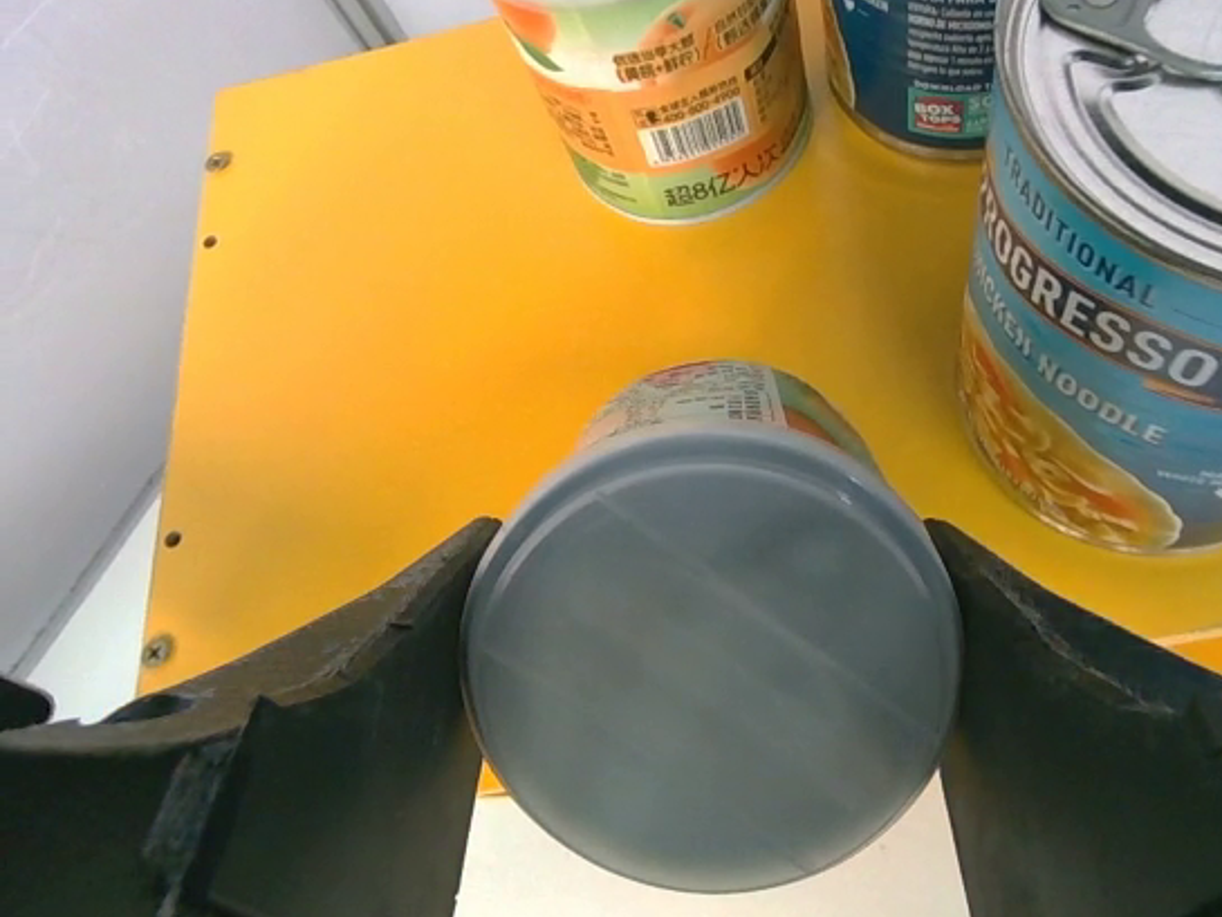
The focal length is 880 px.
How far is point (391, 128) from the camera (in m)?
0.291
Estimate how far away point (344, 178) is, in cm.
28.6
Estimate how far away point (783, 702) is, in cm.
11.2
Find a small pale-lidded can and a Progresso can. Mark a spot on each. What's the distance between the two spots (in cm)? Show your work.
Small pale-lidded can: at (714, 644), depth ≈ 11.0 cm
Progresso can: at (1198, 326), depth ≈ 11.1 cm
Gap across the image ≈ 7.4 cm
Depth gap = 11.1 − 11.0 = 0.1 cm
Total distance = √(gap across the image² + depth gap²) = √(7.4² + 0.1²) = 7.4 cm
